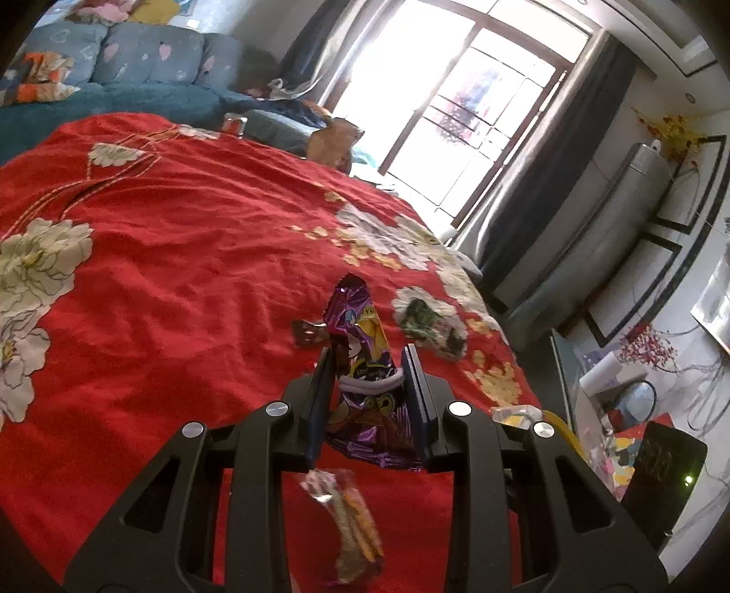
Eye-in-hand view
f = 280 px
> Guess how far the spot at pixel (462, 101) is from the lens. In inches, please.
It's about 73.4 inches away.
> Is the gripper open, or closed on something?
Closed on a wrapper
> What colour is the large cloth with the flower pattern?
Red
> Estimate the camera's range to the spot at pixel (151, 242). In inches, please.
Estimated at 7.4 inches.
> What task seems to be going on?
The gripper seems to be picking up wrappers from a cloth-covered surface.
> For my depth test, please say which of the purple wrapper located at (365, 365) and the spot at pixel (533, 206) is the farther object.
the spot at pixel (533, 206)
